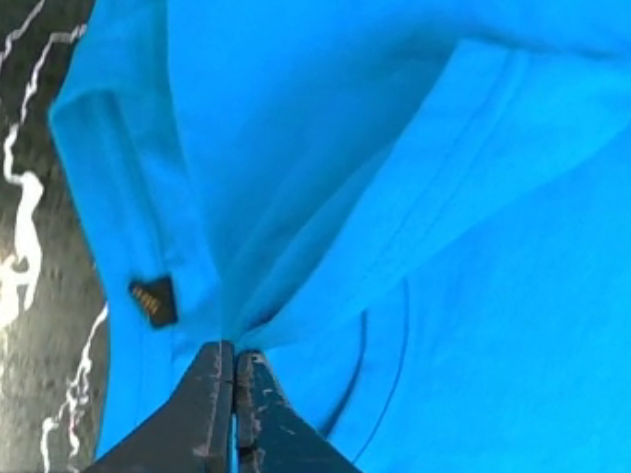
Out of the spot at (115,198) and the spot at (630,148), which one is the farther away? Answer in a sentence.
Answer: The spot at (630,148) sits farther back.
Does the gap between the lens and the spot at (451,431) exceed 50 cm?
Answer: no
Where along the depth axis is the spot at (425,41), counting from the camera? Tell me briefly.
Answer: Around 24.3 cm.
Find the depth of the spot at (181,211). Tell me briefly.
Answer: Roughly 24.3 cm from the viewpoint.
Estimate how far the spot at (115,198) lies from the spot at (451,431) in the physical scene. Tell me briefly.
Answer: Estimated: 15.0 cm.
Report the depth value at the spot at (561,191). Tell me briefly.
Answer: Roughly 27.9 cm from the viewpoint.
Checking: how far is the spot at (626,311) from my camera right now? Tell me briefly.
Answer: Somewhere near 28.6 cm.
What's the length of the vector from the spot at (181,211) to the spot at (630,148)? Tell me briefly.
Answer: Roughly 17.0 cm in a straight line.
